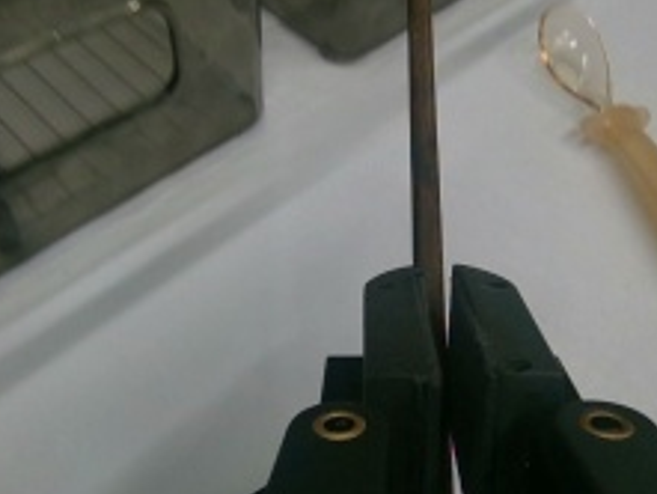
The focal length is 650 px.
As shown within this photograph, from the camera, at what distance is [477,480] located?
0.08m

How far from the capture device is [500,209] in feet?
0.70

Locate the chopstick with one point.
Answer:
[423,132]

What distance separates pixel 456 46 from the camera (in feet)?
0.85

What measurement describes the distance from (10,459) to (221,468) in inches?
2.00

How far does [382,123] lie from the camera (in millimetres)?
233

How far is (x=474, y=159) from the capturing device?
22.6cm

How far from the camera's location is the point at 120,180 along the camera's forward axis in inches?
7.73

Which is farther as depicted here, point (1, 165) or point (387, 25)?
point (387, 25)

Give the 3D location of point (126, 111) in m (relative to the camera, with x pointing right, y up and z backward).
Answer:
(-0.054, 0.036, -0.180)

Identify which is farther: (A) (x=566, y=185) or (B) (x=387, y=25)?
(B) (x=387, y=25)

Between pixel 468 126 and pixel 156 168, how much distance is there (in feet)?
0.36

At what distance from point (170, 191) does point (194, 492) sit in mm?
95

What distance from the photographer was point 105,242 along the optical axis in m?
0.20

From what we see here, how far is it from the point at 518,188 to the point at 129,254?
12.9 cm

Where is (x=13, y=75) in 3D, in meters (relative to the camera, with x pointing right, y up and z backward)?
(-0.108, 0.058, -0.232)

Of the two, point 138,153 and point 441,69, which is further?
point 441,69

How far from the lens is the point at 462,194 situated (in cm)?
21.7
